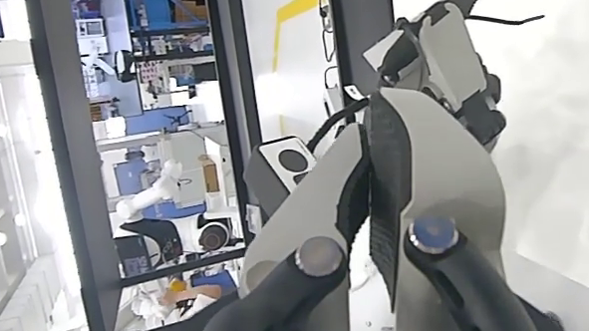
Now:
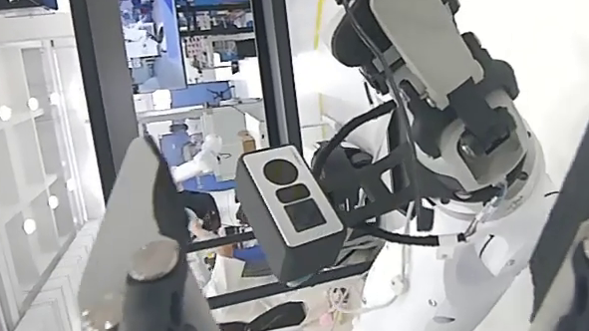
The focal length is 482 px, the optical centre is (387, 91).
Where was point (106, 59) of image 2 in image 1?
[65, 87]
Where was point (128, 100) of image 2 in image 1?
[87, 127]
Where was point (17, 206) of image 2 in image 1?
out of view
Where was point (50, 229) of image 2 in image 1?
out of view
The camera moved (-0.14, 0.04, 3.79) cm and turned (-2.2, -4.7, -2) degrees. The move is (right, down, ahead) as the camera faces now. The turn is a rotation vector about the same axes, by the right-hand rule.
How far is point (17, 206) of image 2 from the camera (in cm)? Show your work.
Same point in image 1: out of view, so can't triangulate
Depth by eye: about 443.8 cm
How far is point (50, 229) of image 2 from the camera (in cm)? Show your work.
Same point in image 1: out of view, so can't triangulate
Depth by eye: about 480.7 cm
